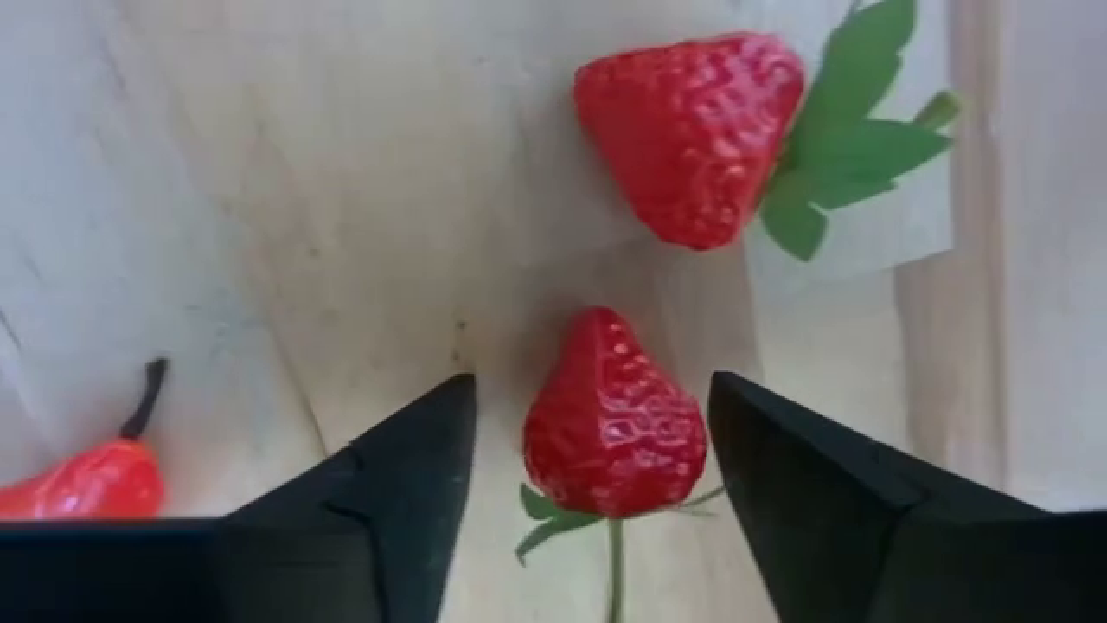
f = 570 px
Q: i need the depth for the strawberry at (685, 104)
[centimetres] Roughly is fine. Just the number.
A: 8
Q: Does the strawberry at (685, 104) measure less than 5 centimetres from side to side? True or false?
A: true
